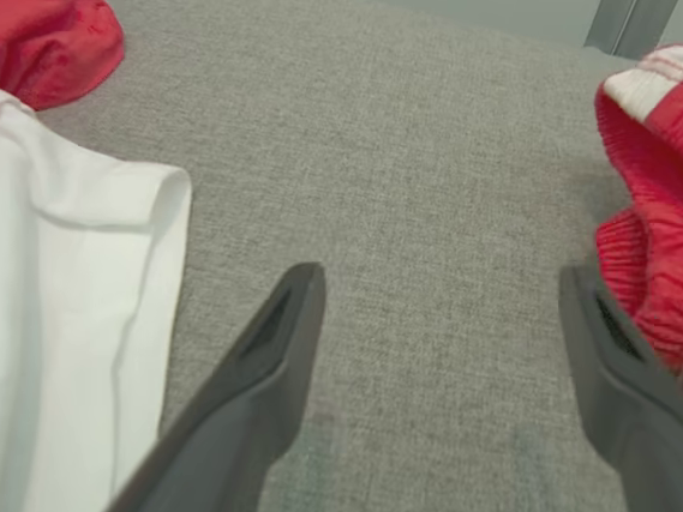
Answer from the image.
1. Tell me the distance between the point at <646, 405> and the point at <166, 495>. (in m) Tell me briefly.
Straight line: 0.058 m.
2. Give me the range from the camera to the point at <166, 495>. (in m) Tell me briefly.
0.067 m from the camera.
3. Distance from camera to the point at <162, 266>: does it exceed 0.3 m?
No.
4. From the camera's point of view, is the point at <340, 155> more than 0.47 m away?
No.
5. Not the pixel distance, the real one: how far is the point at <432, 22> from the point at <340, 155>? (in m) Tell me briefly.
~0.133 m
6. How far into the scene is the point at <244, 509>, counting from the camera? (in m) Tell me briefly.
Estimated at 0.074 m.
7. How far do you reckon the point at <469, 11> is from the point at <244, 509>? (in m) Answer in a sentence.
My estimate is 0.608 m.
